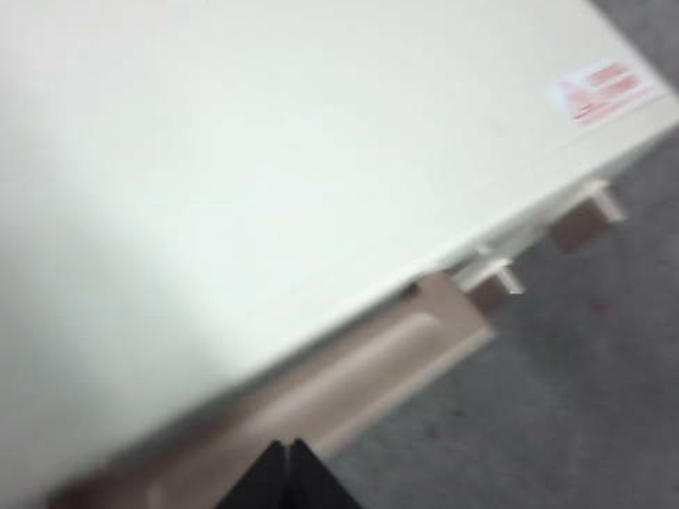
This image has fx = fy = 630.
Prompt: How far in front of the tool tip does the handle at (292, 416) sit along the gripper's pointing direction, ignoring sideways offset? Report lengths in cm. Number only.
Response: 4.2

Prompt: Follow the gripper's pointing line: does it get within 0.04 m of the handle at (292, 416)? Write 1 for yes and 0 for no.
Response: 1

